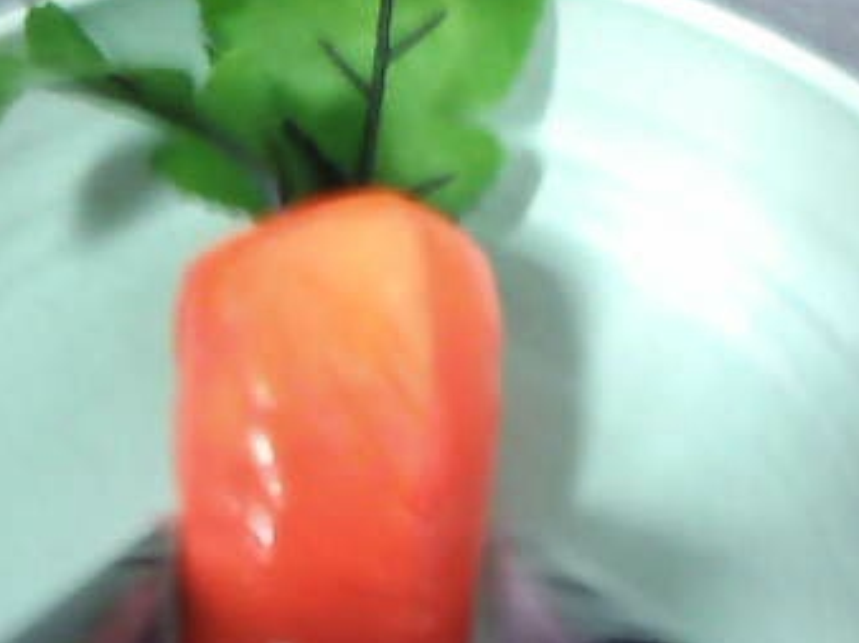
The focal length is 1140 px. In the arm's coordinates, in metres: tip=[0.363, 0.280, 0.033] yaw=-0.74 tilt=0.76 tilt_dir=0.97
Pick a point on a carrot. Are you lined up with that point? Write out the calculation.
Carrot: pixel (331, 461)
Where the gripper would land, going straight down: (337, 550)
Error right in the image ≈ 0.002 m
Error up in the image ≈ 0.005 m
Image right, in the arm's axes = (cos(yaw), sin(yaw)) = (cos(-0.74), sin(-0.74)) = (0.738, -0.674)
Image up, in the arm's axes = (-sin(yaw), cos(yaw)) = (0.674, 0.738)
Move = error right × image right + error up × image up = 0.002 × (0.738, -0.674) + 0.005 × (0.674, 0.738) = (0.005, 0.002) m
Goal = tip + move = (0.363, 0.280) + (0.005, 0.002) = (0.368, 0.282) m
Distance to move = √(0.005² + 0.002²) = 0.005 m
Lined up (within 0.02 m)? 0.005 < 0.02, so yes
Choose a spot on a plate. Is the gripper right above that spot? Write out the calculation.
Plate: pixel (776, 362)
Where the gripper would land, going straight down: (337, 550)
Error right in the image ≈ 0.056 m
Error up in the image ≈ 0.026 m
Image right, in the arm's axes = (cos(yaw), sin(yaw)) = (cos(-0.74), sin(-0.74)) = (0.738, -0.674)
Image up, in the arm's axes = (-sin(yaw), cos(yaw)) = (0.674, 0.738)
Move = error right × image right + error up × image up = 0.056 × (0.738, -0.674) + 0.026 × (0.674, 0.738) = (0.059, -0.019) m
Goal = tip + move = (0.363, 0.280) + (0.059, -0.019) = (0.422, 0.261) m
Distance to move = √(0.059² + (-0.019)²) = 0.062 m
Lined up (within 0.02 m)? 0.062 ≥ 0.02, so no
